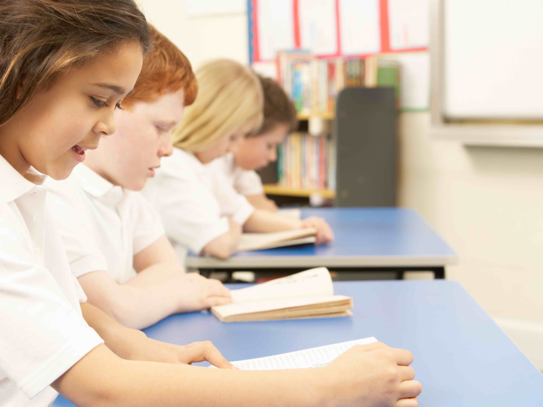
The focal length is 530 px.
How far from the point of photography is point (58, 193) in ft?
3.17

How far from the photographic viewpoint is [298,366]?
2.47ft

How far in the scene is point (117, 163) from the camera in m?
1.12

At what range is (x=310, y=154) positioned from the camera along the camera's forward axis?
10.3 feet

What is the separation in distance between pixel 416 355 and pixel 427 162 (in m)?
2.20

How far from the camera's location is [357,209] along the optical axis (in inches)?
95.0

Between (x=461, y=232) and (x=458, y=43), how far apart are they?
950mm

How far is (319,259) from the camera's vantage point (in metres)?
1.54

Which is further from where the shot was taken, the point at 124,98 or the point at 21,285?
the point at 124,98

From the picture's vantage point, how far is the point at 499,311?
267 cm

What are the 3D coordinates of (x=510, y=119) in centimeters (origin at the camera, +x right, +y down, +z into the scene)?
(107, -38, 241)

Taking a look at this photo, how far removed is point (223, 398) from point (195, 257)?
1054 millimetres

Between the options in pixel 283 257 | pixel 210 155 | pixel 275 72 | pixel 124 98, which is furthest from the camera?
pixel 275 72

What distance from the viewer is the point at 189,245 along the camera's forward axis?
1.63 meters

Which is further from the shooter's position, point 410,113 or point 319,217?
point 410,113

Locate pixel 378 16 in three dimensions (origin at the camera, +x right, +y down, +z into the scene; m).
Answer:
(0.60, -1.05, 3.01)

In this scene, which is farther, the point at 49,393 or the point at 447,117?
the point at 447,117

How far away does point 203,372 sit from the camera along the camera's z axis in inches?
23.2

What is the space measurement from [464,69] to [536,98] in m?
0.36

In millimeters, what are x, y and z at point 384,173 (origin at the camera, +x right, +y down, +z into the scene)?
(604, -159, 2848)

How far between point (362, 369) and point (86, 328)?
0.32 m

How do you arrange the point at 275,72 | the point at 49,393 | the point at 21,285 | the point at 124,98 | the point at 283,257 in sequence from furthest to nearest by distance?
the point at 275,72, the point at 283,257, the point at 124,98, the point at 49,393, the point at 21,285

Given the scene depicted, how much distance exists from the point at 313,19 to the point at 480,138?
1.35m
